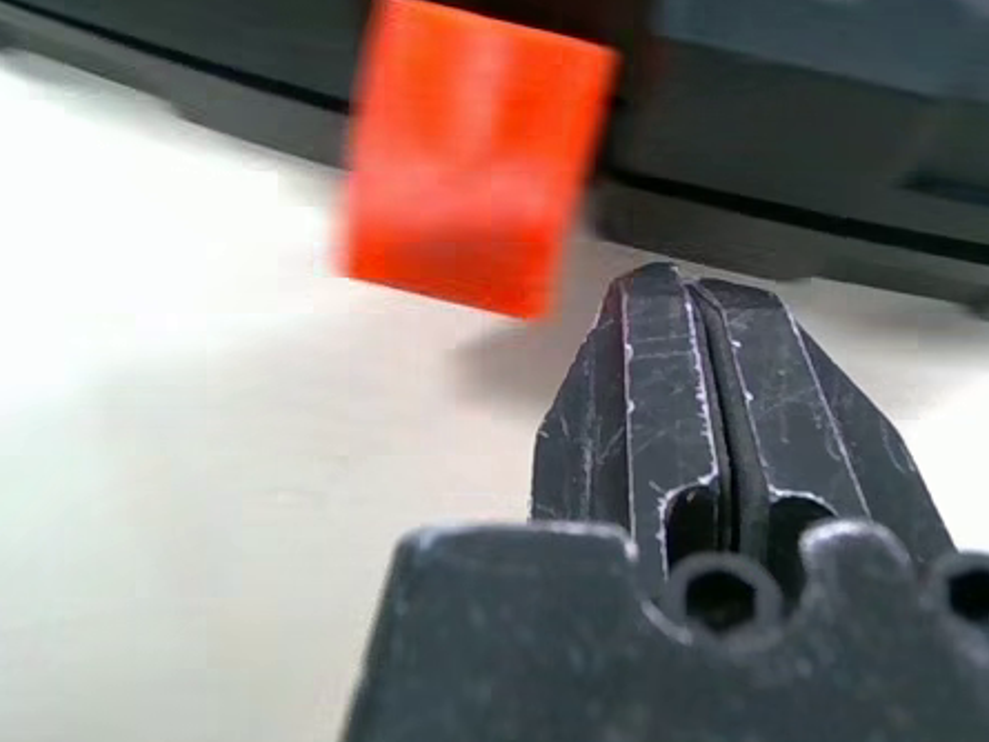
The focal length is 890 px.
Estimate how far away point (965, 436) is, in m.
0.138
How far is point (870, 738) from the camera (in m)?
0.042
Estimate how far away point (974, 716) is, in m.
0.043
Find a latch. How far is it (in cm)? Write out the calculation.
Pixel: (478, 156)
Opposite edges: (432, 296), (498, 21)
Size in the image = √((498 - 432)² + (296 - 21)²) = 283 px
Real size ≈ 3.2 cm
Distance from the camera = focal length · real size / size in the image = 890 · 3.2 / 283 = 10.1 cm
